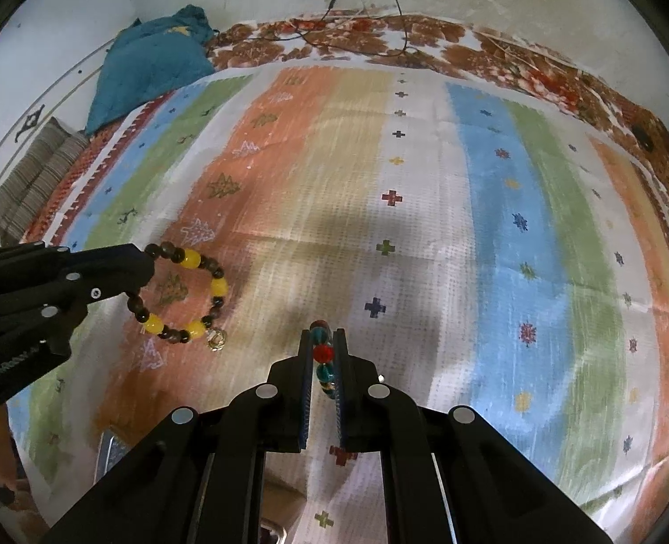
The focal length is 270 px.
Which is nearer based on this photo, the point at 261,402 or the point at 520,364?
the point at 261,402

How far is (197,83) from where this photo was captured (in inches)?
18.61

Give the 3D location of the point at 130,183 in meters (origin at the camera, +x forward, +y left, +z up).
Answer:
(0.325, 0.322, 0.142)

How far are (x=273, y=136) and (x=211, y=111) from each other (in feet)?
0.592

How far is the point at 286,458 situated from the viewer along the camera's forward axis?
0.527ft

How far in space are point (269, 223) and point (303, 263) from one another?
6.0 cm

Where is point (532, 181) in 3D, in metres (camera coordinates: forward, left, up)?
(0.264, -0.251, 0.115)

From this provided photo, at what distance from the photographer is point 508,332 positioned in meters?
0.189

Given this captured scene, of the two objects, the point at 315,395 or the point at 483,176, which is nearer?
the point at 315,395

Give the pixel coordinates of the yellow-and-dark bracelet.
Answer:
[181,290]

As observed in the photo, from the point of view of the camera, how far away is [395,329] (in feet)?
0.660

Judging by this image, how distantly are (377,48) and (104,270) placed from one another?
665 mm

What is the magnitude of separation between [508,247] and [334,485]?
252mm

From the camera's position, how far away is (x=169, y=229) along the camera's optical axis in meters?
0.264

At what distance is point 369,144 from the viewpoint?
0.302 meters

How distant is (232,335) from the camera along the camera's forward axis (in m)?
0.208

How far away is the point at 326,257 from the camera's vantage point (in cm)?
23.6

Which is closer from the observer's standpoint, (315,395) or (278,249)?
(315,395)

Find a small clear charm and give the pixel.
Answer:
(215,339)
